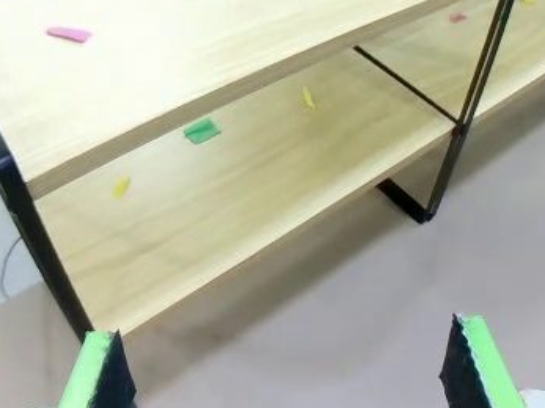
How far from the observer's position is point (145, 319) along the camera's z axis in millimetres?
408

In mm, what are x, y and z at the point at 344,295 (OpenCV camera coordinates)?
(78, 99, 608)

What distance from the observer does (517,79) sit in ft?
2.005

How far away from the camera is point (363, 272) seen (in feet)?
2.059

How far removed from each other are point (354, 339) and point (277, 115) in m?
0.241

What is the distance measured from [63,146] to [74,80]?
5.1 centimetres

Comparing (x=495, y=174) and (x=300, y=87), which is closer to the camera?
(x=300, y=87)

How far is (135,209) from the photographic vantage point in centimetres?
47.0

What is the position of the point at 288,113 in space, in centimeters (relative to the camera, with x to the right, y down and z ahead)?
(1.5, -8.8, 55.0)

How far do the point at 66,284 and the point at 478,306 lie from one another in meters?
0.460

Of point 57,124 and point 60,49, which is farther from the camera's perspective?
point 60,49

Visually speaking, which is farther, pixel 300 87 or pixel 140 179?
pixel 300 87

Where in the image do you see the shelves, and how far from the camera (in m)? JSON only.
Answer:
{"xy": [237, 13], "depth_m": 0.343}

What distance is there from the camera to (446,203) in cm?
69.5

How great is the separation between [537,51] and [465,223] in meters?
0.239

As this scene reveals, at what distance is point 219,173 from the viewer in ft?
1.635

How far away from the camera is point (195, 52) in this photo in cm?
31.6

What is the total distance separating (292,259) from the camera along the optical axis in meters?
0.636
